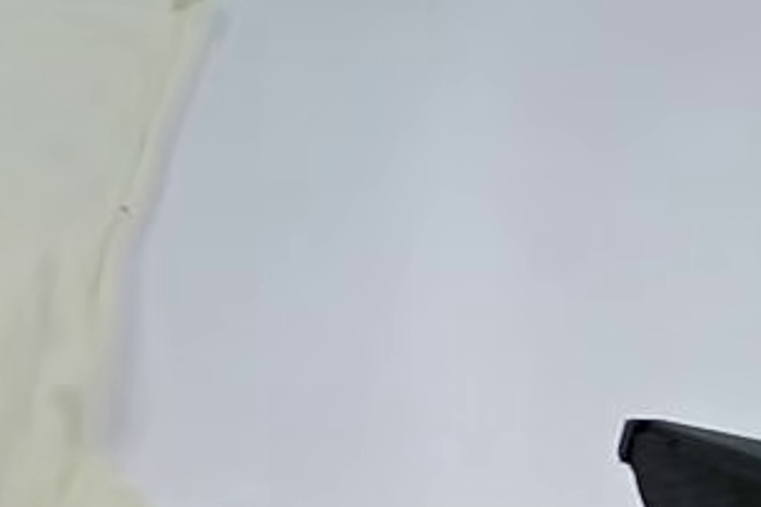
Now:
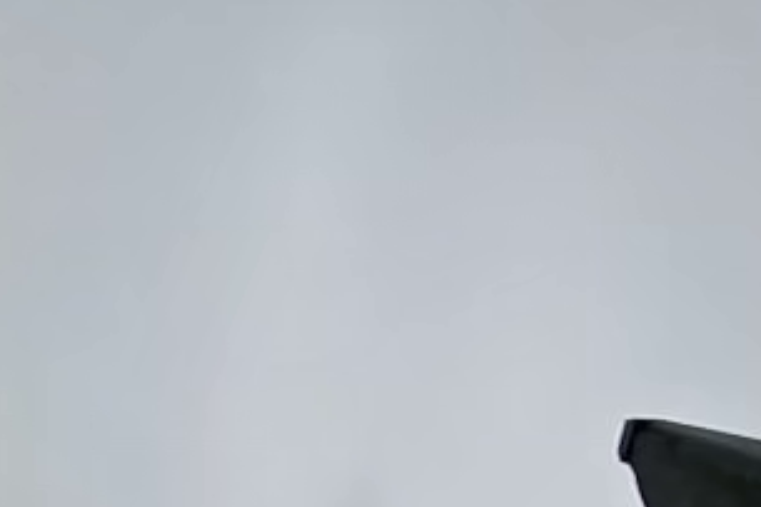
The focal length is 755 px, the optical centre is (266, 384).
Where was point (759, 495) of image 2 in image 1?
on the gripper
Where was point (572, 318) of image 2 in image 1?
hidden
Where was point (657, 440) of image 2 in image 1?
on the gripper
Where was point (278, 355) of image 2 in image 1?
out of view
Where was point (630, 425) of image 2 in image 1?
on the gripper
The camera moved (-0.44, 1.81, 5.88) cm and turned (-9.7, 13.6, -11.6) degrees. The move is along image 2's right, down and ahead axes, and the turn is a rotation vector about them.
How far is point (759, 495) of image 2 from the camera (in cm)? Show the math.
Same point in image 1: it moves with the camera, so can't triangulate
Estimated depth ≈ 7.4 cm
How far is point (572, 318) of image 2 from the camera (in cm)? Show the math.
Same point in image 1: hidden, so can't triangulate
Estimated depth ≈ 17.8 cm
